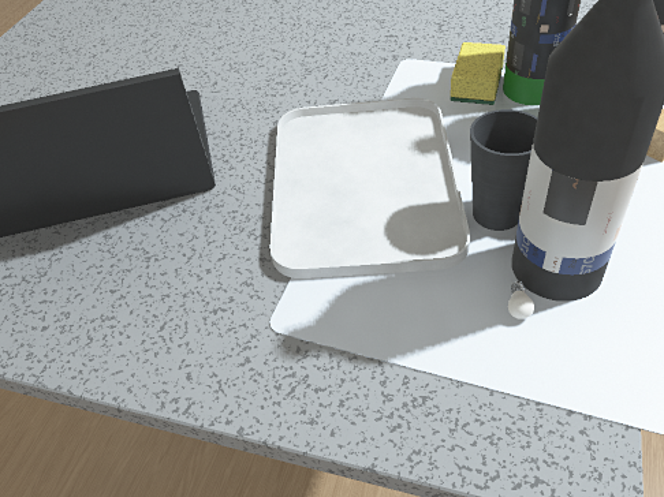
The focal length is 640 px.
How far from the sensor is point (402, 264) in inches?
26.00

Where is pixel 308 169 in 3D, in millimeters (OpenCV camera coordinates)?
(-30, -97, 788)

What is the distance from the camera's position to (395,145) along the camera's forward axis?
806 millimetres

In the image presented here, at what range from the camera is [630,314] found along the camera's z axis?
0.613 meters

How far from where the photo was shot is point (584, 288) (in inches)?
24.32

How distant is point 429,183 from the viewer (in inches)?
29.66

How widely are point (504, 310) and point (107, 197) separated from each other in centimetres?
46.3

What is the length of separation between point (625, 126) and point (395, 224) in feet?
0.933

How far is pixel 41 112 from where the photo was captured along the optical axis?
0.599 meters

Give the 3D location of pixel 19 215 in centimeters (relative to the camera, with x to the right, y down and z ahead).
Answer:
(-36.3, -3.9, 72.9)

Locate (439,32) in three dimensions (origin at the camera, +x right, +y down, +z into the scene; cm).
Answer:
(16.6, -33.6, 99.2)

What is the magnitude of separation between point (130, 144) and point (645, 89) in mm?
485

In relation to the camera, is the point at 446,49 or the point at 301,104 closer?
the point at 301,104

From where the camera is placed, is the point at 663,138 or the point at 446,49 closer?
the point at 663,138

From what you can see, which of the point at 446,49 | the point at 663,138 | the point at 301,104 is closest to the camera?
the point at 663,138

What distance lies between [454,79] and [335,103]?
0.536 feet

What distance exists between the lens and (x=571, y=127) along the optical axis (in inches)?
19.32

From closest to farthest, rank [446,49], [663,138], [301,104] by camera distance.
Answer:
[663,138]
[301,104]
[446,49]

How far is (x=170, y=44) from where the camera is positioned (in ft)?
3.416

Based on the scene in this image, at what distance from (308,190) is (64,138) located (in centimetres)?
27.7

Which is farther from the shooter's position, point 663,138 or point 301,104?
point 301,104

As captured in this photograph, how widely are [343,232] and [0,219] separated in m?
0.398

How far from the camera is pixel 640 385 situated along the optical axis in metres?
0.564
